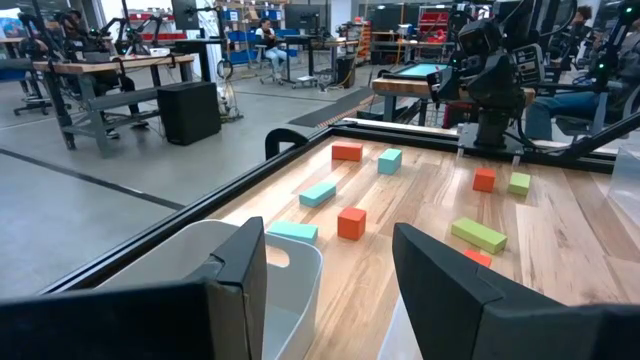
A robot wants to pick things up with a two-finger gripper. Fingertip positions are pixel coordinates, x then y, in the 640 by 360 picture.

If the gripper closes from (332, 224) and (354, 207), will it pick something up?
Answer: No

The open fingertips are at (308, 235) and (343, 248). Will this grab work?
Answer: No

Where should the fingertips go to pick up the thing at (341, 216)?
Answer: [[334, 223], [369, 234]]

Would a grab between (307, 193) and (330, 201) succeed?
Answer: Yes

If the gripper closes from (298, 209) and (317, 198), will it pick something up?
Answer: No

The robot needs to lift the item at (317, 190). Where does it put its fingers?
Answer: [[290, 197], [341, 198]]

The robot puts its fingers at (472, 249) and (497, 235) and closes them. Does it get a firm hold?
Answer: Yes

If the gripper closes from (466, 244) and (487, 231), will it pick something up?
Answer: Yes

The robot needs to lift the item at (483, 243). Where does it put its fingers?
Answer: [[442, 231], [513, 243]]

